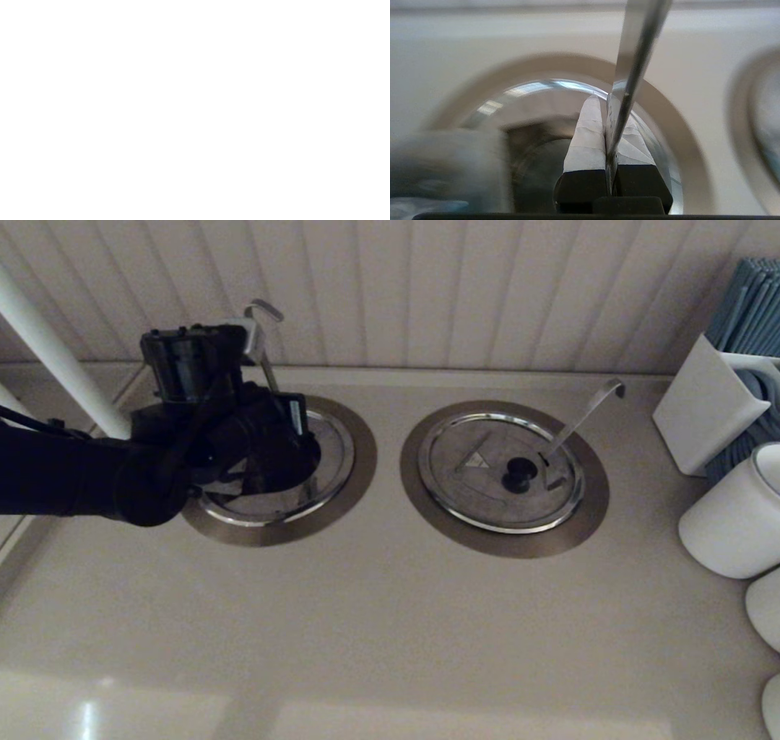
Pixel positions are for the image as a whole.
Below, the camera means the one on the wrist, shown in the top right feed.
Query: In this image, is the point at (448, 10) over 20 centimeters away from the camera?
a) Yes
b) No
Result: a
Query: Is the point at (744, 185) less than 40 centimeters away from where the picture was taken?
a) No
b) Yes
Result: b
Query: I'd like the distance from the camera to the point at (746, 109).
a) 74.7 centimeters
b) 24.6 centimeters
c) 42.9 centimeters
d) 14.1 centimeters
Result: b
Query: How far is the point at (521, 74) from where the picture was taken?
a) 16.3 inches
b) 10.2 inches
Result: b
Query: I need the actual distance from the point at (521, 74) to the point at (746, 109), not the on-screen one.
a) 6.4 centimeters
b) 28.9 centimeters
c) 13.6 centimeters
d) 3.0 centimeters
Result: b
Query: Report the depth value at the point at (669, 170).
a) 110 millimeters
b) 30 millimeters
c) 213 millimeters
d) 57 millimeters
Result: c
